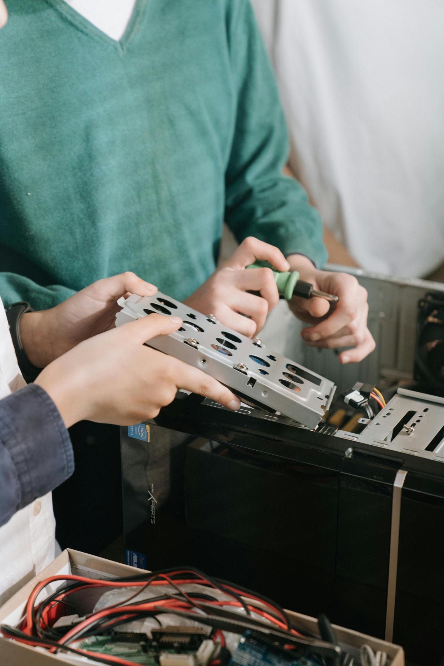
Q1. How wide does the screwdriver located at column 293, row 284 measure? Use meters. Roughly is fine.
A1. I'd say 0.03 m.

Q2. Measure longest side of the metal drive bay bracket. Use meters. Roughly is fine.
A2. Approximately 0.18 m.

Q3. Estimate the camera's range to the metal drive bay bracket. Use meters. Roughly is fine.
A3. It's roughly 0.68 m from the lens.

